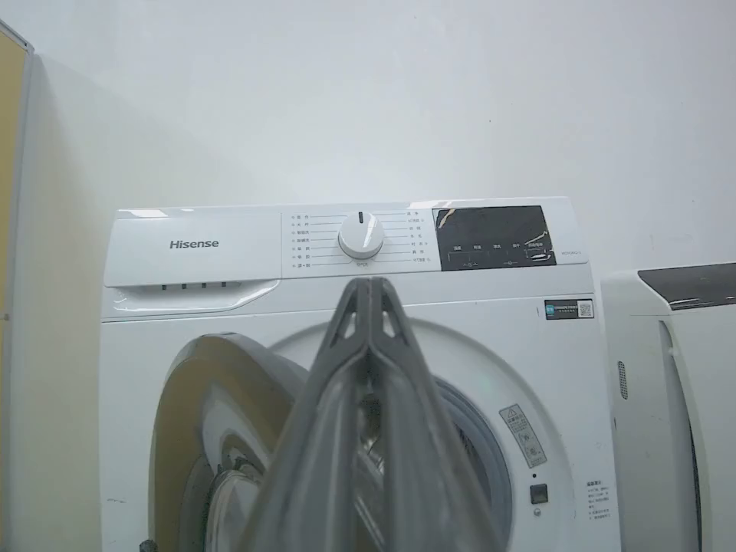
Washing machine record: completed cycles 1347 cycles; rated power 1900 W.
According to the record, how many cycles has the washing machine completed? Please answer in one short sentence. The washing machine has completed 1347 cycles.
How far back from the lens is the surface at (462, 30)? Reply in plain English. It's 954mm away.
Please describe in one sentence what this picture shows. A grey gripper extends toward a white Hisense front-loading washing machine with its round door open, standing before a pale wall with part of another white appliance to its right.
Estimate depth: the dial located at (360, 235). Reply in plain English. Somewhere near 465mm.
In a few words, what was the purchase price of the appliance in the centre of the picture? It cannot be determined.
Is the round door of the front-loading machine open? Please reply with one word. Yes
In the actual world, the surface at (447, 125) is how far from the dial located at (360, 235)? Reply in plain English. Close to 615mm.
